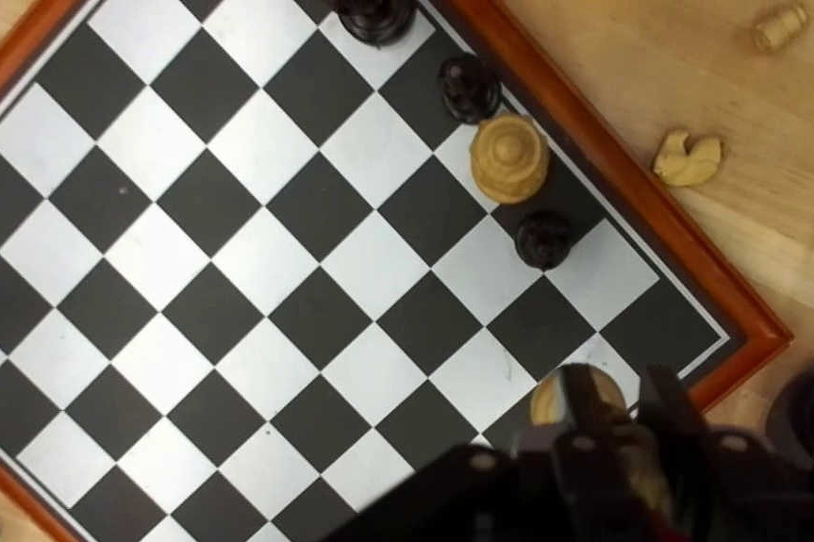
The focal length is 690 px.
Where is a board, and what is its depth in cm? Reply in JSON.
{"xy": [264, 255], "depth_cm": 34.7}
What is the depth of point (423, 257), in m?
0.343
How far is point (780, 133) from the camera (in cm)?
34.2
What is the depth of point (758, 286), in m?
0.356
